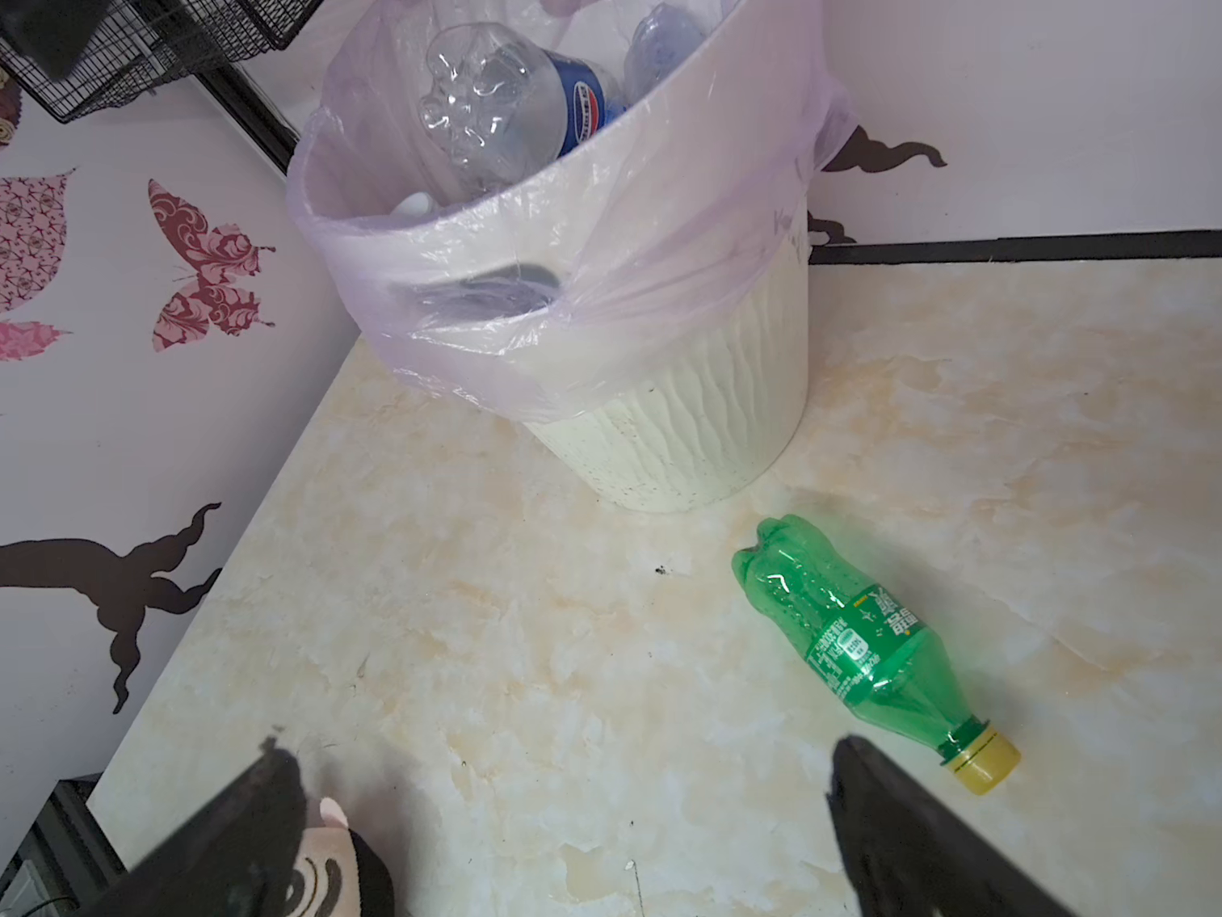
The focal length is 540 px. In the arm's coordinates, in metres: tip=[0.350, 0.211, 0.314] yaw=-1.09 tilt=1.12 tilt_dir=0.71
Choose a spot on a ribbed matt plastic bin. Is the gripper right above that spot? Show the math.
Ribbed matt plastic bin: pixel (693, 421)
Going straight down, the gripper lands at: (776, 834)
Gap right in the picture ~ 0.010 m (measured in the arm's xy plane; from this camera angle, the point appears left of the landing spot)
Gap up in the picture ~ 0.192 m
Picture right, in the arm's axes = (cos(yaw), sin(yaw)) = (cos(-1.09), sin(-1.09)) = (0.462, -0.887)
Picture up, in the arm's axes = (-sin(yaw), cos(yaw)) = (0.887, 0.462)
Move = gap right * picture right + gap up * picture up = 0.010 * (0.462, -0.887) + 0.192 * (0.887, 0.462) = (0.175, 0.080) m
Target = tip + move = (0.350, 0.211) + (0.175, 0.080) = (0.525, 0.291) m
Length of the move = sqrt(0.175**2 + 0.080**2) = 0.192 m
Lined up (within 0.02 m)? 0.192 >= 0.02, so no
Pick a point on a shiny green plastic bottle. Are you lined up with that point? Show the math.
Shiny green plastic bottle: pixel (860, 647)
Going straight down, the gripper lands at: (776, 834)
Gap right in the picture ~ 0.068 m
Gap up in the picture ~ 0.075 m
Picture right, in the arm's axes = (cos(yaw), sin(yaw)) = (cos(-1.09), sin(-1.09)) = (0.462, -0.887)
Picture up, in the arm's axes = (-sin(yaw), cos(yaw)) = (0.887, 0.462)
Move = gap right * picture right + gap up * picture up = 0.068 * (0.462, -0.887) + 0.075 * (0.887, 0.462) = (0.098, -0.026) m
Target = tip + move = (0.350, 0.211) + (0.098, -0.026) = (0.448, 0.185) m
Length of the move = sqrt(0.098**2 + (-0.026)**2) = 0.101 m
Lined up (within 0.02 m)? 0.101 >= 0.02, so no
